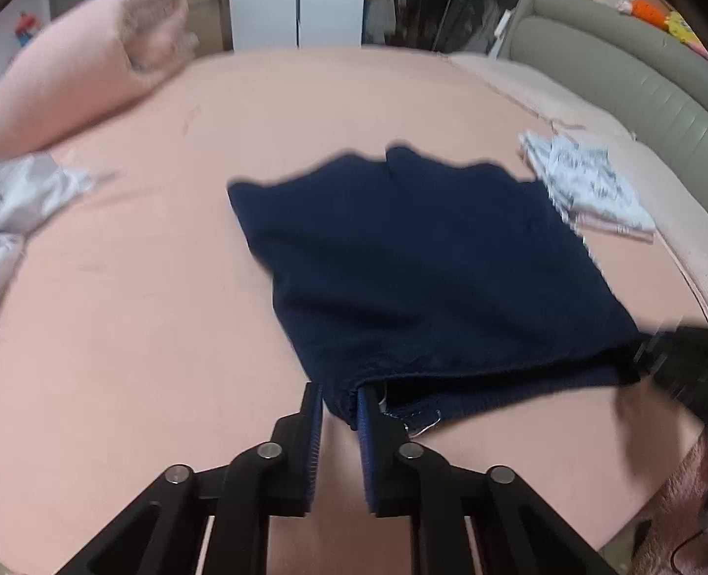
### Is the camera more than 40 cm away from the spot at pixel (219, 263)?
No.

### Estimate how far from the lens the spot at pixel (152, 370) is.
14.6 cm.

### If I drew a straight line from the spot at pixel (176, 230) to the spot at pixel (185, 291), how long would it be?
Estimated: 6.4 cm.

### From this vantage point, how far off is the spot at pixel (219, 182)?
Estimated at 24.5 cm.

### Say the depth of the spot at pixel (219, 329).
Around 16.4 cm.

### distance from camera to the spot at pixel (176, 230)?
I'd say 21.0 cm.

